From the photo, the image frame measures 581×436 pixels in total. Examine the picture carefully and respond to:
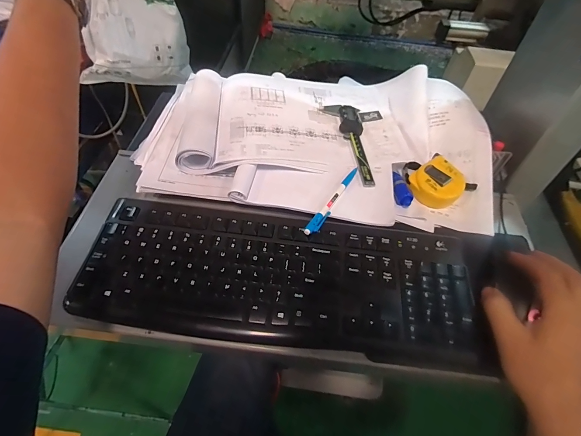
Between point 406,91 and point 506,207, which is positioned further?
point 406,91

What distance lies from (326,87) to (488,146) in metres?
0.283

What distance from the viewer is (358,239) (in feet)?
1.234

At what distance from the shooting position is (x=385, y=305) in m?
0.333

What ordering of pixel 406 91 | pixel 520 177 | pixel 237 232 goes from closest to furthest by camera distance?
pixel 237 232 < pixel 520 177 < pixel 406 91

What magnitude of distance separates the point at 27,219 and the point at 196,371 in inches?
20.18

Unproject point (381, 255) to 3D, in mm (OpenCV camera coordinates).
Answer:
(107, 44, 365)

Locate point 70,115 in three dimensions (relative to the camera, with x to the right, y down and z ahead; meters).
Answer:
(-0.217, -0.101, 0.306)

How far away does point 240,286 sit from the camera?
339 millimetres

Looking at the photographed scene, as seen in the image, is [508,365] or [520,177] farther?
[520,177]

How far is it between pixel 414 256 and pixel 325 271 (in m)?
0.109

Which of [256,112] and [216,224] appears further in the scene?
[256,112]

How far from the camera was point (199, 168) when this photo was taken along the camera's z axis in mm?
430

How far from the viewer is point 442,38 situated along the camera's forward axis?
1617 millimetres

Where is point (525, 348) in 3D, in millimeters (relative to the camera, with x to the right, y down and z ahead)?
(216, 120, 285)

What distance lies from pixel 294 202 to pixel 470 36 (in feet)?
5.611

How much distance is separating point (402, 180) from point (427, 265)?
0.415 ft

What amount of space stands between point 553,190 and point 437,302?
1.193 m

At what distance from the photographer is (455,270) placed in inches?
13.98

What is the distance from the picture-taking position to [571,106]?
1.278 feet

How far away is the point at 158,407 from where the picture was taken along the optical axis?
3.622 ft

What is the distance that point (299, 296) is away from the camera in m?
0.334

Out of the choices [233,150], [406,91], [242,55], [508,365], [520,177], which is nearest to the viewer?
[508,365]
